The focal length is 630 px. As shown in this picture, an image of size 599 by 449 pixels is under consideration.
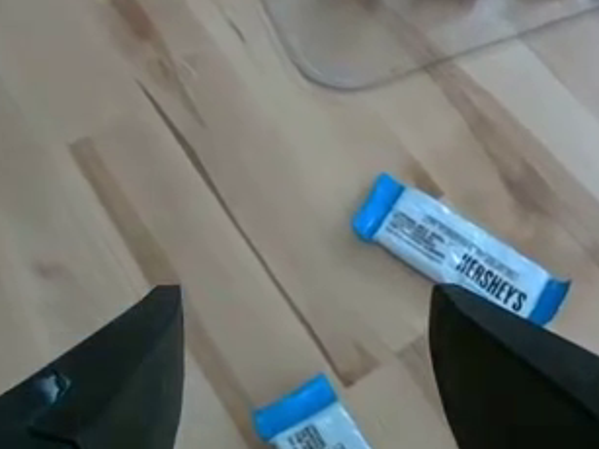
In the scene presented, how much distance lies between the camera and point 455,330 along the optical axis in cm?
9.7

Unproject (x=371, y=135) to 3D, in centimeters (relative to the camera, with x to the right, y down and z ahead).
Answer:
(3.3, -4.1, 29.7)

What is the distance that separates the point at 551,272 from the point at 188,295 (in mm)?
155

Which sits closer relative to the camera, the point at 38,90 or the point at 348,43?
the point at 38,90

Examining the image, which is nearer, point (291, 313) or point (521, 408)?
point (521, 408)

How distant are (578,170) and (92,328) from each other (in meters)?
0.227

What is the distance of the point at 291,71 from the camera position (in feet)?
1.003

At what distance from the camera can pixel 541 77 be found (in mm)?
318

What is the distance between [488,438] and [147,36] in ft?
0.881

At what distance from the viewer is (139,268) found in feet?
0.865

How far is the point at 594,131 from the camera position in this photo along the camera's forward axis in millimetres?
309

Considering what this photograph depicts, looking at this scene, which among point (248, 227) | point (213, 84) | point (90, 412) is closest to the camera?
point (90, 412)

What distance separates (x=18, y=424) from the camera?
6.0 centimetres

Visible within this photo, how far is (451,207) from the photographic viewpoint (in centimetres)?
28.7

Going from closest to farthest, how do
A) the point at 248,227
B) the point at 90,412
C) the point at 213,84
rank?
the point at 90,412
the point at 248,227
the point at 213,84

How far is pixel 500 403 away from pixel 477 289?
18.4 centimetres

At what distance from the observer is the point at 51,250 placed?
263 mm

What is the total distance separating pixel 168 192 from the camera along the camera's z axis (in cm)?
27.7

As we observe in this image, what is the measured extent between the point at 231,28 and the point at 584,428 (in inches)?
10.97

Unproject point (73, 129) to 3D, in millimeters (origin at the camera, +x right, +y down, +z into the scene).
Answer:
(-103, -43, 284)

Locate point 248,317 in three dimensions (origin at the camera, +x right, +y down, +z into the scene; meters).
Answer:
(-0.021, 0.038, 0.261)

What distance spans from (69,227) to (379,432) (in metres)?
0.152
